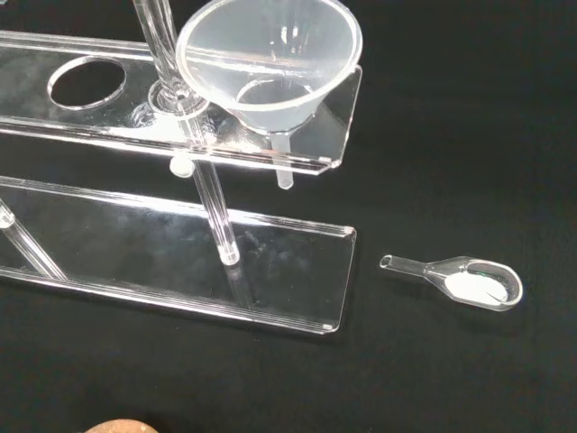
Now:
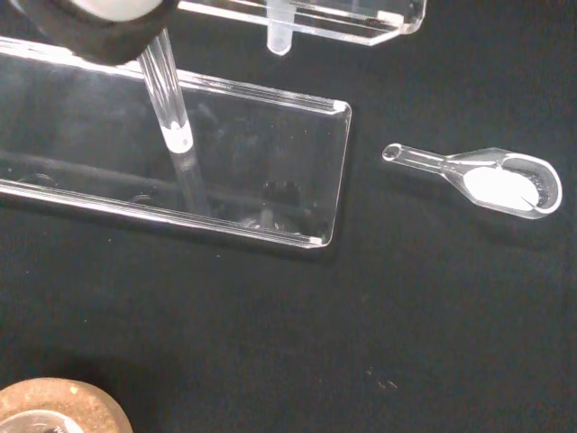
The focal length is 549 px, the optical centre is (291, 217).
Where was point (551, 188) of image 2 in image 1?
[515, 287]
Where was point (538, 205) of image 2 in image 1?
[504, 300]
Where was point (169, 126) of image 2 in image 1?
[222, 244]
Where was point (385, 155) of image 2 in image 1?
[381, 264]
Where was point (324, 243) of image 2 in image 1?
[333, 328]
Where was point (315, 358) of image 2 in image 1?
[326, 418]
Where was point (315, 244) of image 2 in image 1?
[327, 329]
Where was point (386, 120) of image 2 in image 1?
[383, 239]
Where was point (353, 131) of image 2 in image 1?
[358, 247]
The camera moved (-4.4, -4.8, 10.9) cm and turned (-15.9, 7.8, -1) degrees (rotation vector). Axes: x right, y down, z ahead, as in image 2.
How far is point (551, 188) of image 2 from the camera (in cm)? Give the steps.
Match in image 1: (515, 287)
Lens distortion: small
Without the rotation = (515, 287) rotated by (15.9, -7.8, 1) degrees = (432, 137)
Shift in x = 432 − 551 = -119 px
Pixels from centre = 432 − 291 = 141 px
Depth = (focal length × move right − pixels from centre × move ahead) / shift = (549 × (-4.4) − 141 × 10.9) / (-119) = (-2415.6 − 1536.9) / (-119) = -3952.5 / (-119) = 33.2 cm
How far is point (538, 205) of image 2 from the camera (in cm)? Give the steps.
Match in image 1: (504, 300)
Lens distortion: small
Without the rotation = (504, 300) rotated by (15.9, -7.8, 1) degrees = (421, 149)
Shift in x = 421 − 538 = -117 px
Pixels from centre = 421 − 291 = 130 px
Depth = (focal length × move right − pixels from centre × move ahead) / shift = (549 × (-4.4) − 130 × 10.9) / (-117) = (-2415.6 − 1417) / (-117) = -3832.6 / (-117) = 32.8 cm
